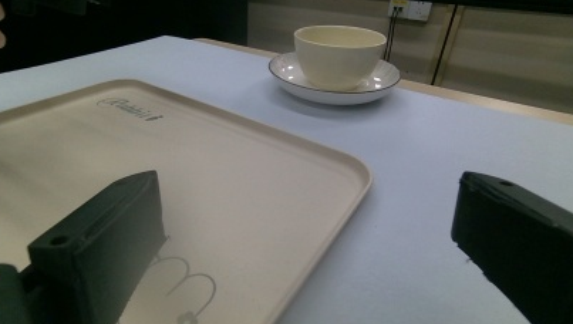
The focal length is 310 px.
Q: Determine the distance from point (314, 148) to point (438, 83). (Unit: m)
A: Close to 1.392 meters.
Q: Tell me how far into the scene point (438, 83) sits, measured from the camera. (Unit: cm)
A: Somewhere near 145.5 centimeters.
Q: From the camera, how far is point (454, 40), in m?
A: It's roughly 1.341 meters from the lens.
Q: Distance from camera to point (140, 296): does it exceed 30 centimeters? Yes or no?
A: no
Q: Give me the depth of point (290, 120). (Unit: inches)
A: I'd say 14.4 inches.
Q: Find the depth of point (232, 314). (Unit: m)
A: 0.170 meters, roughly.
